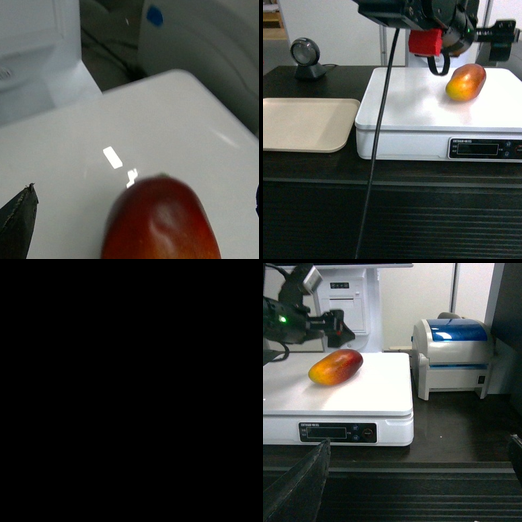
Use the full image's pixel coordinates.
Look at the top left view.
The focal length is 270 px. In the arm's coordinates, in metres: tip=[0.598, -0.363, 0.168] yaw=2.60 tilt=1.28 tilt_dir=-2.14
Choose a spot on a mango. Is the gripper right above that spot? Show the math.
Mango: at (163, 241)
Spot straight below the gripper: (133, 238)
Gap right in the image ≈ 0.014 m
Gap up in the image ≈ -0.002 m
Image right, in the arm's axes = (cos(yaw), sin(yaw)) = (cos(2.60), sin(2.60)) = (-0.857, 0.516)
Image up, in the arm's axes = (-sin(yaw), cos(yaw)) = (-0.516, -0.857)
Move = gap right × image right + gap up × image up = 0.014 × (-0.857, 0.516) + (-0.002) × (-0.516, -0.857) = (-0.011, 0.009) m
New position = tip + move = (0.598, -0.363) + (-0.011, 0.009) = (0.587, -0.354) m
Length of the move = √((-0.011)² + 0.009²) = 0.014 m
Lined up (within 0.02 m)? 0.014 < 0.02, so yes
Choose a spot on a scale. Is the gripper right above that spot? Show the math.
Scale: at (69, 154)
Spot straight below the gripper: (133, 238)
Gap right in the image ≈ -0.046 m
Gap up in the image ≈ 0.094 m
Image right, in the arm's axes = (cos(yaw), sin(yaw)) = (cos(2.60), sin(2.60)) = (-0.857, 0.516)
Image up, in the arm's axes = (-sin(yaw), cos(yaw)) = (-0.516, -0.857)
Move = gap right × image right + gap up × image up = -0.046 × (-0.857, 0.516) + 0.094 × (-0.516, -0.857) = (-0.009, -0.104) m
New position = tip + move = (0.598, -0.363) + (-0.009, -0.104) = (0.589, -0.467) m
Length of the move = √((-0.009)² + (-0.104)²) = 0.104 m
Lined up (within 0.02 m)? 0.104 ≥ 0.02, so no
